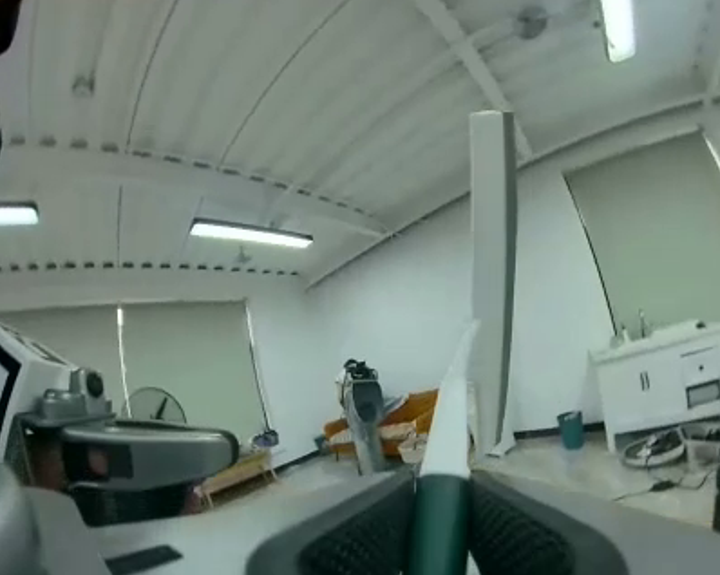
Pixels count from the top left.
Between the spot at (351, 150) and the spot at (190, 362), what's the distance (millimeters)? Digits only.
3245
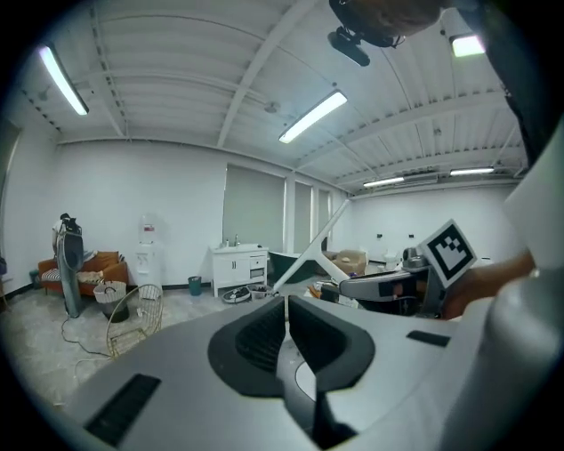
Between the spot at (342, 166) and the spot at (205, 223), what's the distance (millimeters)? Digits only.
3534
